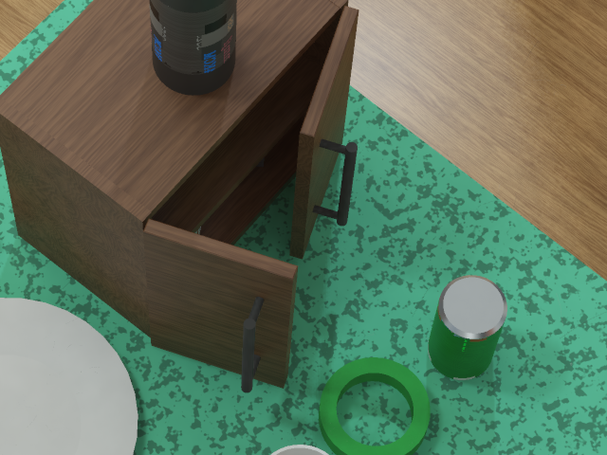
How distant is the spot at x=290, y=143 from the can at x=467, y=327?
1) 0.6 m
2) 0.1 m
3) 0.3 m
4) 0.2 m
3

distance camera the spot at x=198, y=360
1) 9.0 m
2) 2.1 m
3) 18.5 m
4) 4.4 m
2

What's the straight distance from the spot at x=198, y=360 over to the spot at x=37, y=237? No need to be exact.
0.2 m.

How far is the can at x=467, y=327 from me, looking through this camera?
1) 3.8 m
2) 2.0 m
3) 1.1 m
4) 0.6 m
2

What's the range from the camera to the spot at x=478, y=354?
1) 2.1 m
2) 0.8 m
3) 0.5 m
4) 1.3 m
1

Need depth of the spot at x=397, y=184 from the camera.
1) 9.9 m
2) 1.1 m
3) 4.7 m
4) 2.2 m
4

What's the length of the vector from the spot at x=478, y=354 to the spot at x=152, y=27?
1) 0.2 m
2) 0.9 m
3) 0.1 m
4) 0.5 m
4

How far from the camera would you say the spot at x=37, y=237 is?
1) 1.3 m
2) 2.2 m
2

